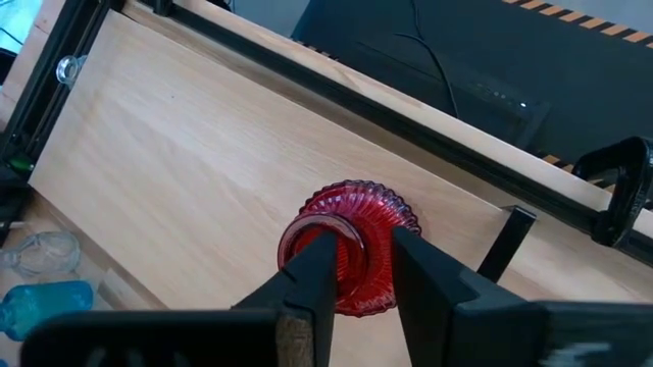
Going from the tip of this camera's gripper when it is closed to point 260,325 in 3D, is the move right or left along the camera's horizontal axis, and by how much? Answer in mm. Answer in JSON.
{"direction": "left", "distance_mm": 18}

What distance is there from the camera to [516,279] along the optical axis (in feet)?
1.06

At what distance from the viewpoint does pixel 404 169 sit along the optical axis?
0.22 m

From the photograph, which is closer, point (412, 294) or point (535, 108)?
point (412, 294)

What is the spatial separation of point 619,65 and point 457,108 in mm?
699

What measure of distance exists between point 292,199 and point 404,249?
0.17 metres

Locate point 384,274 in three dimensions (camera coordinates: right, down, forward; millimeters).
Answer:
(17, 29, 106)

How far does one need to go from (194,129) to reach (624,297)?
0.41 metres

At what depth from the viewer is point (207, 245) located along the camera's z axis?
264 millimetres

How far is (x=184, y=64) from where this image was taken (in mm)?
288

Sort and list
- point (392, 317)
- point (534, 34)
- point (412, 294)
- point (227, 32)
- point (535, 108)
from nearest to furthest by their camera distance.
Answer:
point (412, 294) → point (392, 317) → point (227, 32) → point (535, 108) → point (534, 34)

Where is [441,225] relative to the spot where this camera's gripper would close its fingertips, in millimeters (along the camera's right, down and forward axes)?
(59, 8, 102)

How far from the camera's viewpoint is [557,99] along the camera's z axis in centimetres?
102.7

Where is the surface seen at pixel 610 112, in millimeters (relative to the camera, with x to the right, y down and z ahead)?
(832, -213, 978)

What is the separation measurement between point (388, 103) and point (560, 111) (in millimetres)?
923

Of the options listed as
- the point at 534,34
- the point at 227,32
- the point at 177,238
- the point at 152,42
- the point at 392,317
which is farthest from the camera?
the point at 534,34

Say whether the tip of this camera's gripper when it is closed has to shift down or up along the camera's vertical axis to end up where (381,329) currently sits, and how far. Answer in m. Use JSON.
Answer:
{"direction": "down", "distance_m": 0.078}

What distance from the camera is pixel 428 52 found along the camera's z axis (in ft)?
2.40

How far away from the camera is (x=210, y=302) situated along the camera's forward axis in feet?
0.85

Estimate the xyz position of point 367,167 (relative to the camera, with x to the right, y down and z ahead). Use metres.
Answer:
(0.025, -0.011, 0.230)

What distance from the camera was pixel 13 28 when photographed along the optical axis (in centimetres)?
66.9

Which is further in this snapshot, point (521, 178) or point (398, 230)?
point (521, 178)

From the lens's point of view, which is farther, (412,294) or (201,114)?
(201,114)

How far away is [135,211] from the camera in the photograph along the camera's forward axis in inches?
11.46

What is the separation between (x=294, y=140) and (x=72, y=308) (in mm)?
447

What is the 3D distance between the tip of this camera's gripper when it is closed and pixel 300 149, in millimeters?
149

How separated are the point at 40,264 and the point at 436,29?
1.25 metres
